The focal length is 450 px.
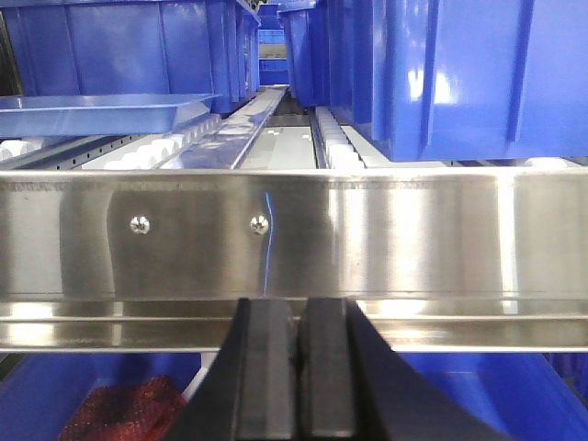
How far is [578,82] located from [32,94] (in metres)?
0.708

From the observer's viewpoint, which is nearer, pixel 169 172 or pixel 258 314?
pixel 258 314

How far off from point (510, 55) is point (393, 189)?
0.568 ft

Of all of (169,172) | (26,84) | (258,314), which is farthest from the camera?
(26,84)

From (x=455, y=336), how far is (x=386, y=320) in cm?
3.9

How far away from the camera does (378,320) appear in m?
0.244

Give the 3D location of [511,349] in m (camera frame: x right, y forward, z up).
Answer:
(0.117, 0.246, -0.078)

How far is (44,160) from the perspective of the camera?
1.430 ft

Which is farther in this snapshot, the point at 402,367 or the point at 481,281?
the point at 481,281

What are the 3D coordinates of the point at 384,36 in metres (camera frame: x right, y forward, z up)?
(0.068, 0.338, 0.126)

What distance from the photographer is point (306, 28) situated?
0.786m

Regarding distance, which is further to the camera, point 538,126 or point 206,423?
point 538,126

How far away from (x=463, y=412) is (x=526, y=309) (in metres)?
0.203

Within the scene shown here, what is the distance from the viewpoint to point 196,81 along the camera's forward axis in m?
0.686

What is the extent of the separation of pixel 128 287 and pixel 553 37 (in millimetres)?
319

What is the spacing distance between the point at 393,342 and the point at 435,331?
0.079ft

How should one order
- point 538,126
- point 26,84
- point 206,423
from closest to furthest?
1. point 206,423
2. point 538,126
3. point 26,84

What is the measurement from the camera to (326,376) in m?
0.086

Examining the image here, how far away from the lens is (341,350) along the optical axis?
0.300ft

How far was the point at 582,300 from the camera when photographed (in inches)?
9.06

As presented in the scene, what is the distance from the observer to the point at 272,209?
0.739 feet

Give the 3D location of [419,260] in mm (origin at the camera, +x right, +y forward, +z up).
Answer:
(64, 229, -28)

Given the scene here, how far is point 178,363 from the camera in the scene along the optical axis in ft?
2.880
